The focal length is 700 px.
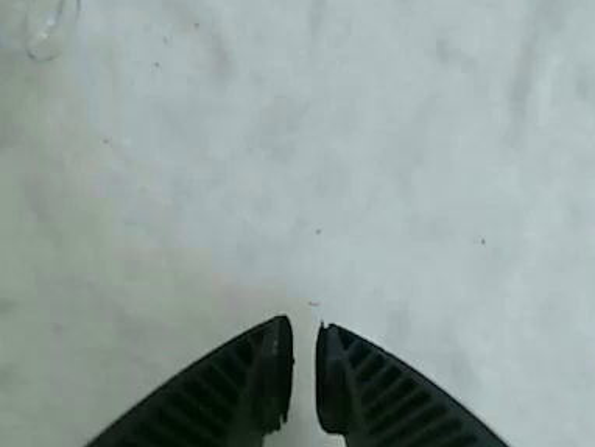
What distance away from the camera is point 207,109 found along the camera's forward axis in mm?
145

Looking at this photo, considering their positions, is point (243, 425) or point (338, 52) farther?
point (338, 52)

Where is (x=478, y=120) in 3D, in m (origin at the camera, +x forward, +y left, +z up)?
(0.140, -0.037, 0.021)

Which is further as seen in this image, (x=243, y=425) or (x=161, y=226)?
(x=161, y=226)

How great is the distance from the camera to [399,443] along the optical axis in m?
0.097

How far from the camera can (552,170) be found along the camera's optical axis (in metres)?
0.138

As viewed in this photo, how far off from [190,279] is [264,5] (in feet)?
0.191

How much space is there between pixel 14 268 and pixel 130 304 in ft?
0.079

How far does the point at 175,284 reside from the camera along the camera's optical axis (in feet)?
0.464

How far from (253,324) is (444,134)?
5.4 cm

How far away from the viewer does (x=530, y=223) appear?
137 mm

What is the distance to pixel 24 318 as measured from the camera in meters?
0.143

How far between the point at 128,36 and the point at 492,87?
0.076 meters

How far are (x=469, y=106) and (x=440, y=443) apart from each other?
0.235ft

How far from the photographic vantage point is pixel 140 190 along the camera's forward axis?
0.144 metres

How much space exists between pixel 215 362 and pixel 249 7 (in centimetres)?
7.4

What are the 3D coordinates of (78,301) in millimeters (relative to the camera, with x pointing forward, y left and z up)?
(143, 43, -15)

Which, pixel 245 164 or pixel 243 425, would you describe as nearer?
pixel 243 425

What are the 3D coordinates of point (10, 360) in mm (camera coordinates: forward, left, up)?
(142, 56, -27)

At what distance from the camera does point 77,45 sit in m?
0.149

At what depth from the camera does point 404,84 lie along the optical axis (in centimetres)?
14.2
